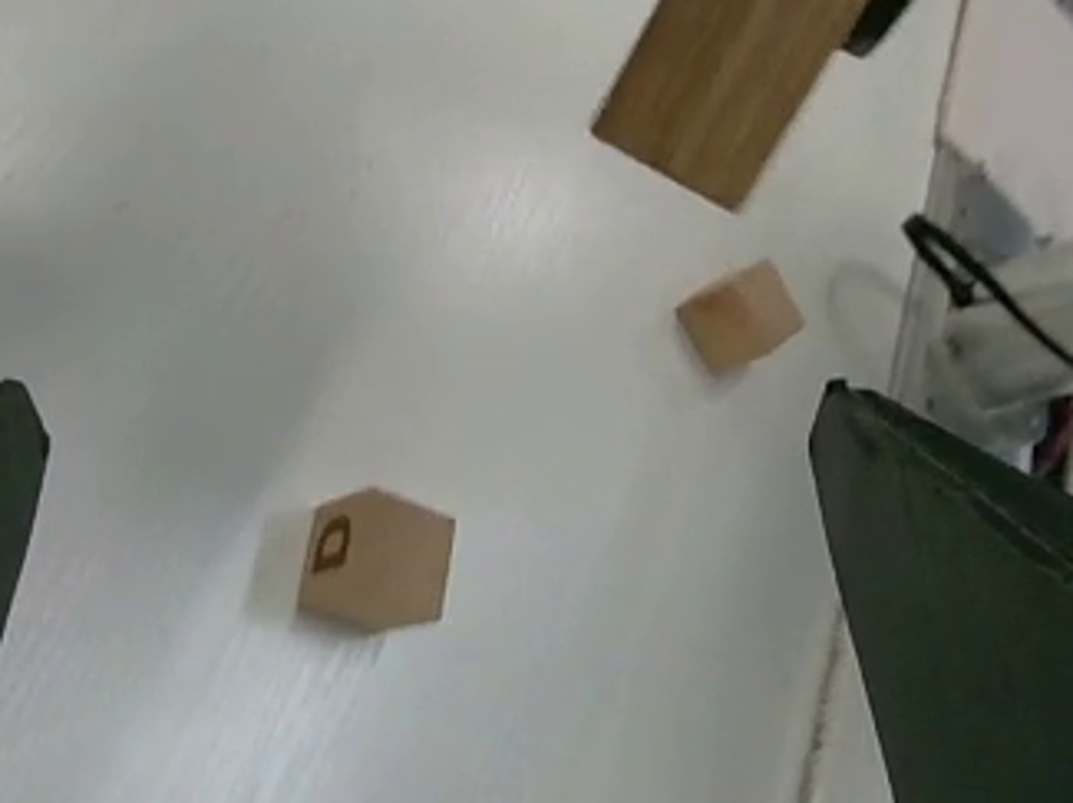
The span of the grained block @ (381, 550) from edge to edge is 0.040 m.
